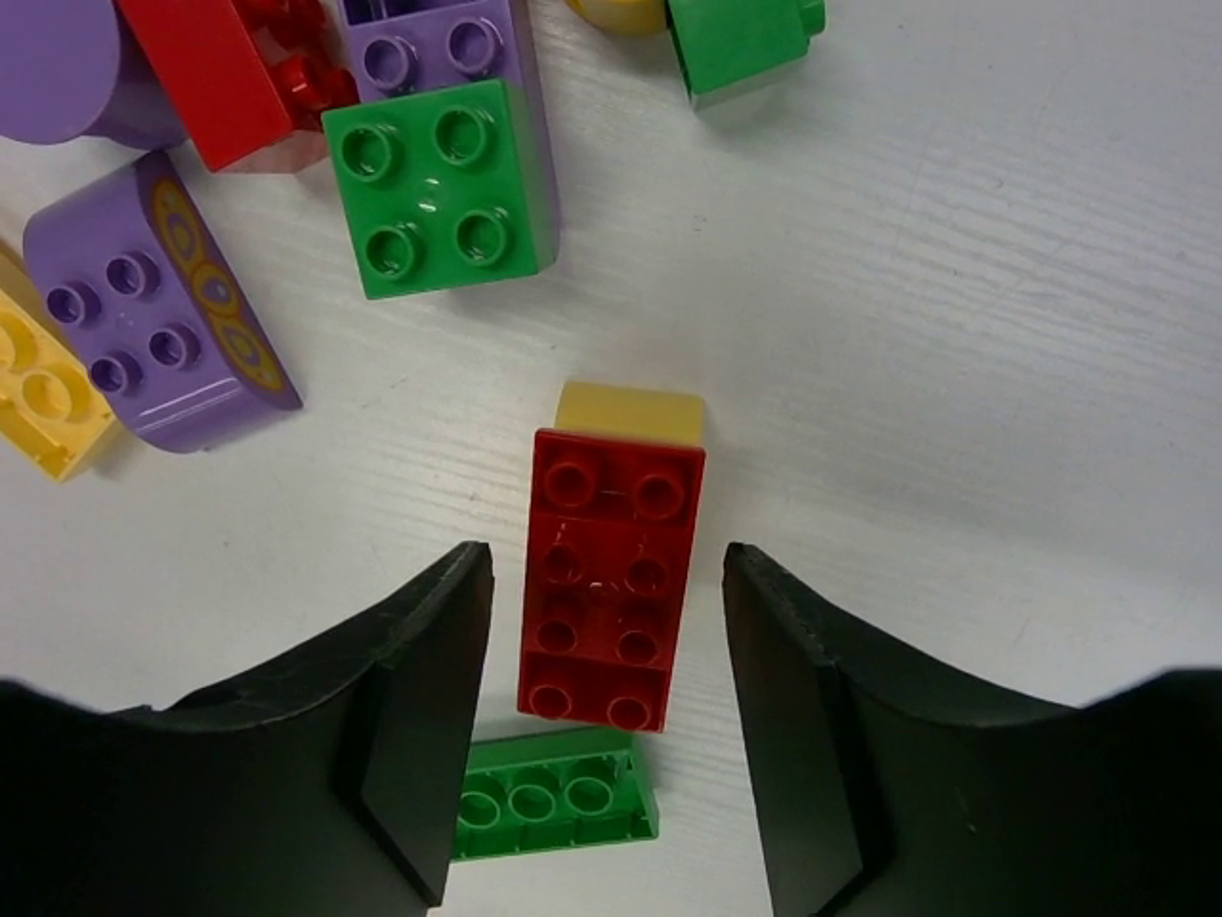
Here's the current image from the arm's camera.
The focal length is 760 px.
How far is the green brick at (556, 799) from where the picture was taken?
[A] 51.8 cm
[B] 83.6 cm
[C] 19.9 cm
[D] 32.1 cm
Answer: [C] 19.9 cm
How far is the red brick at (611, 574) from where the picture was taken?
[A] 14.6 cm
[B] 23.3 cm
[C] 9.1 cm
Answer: [A] 14.6 cm
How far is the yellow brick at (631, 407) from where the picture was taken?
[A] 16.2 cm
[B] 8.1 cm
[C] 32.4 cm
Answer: [A] 16.2 cm
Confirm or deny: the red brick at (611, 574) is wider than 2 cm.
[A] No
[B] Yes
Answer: [B] Yes
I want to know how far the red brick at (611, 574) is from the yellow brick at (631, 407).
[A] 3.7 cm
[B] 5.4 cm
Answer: [A] 3.7 cm
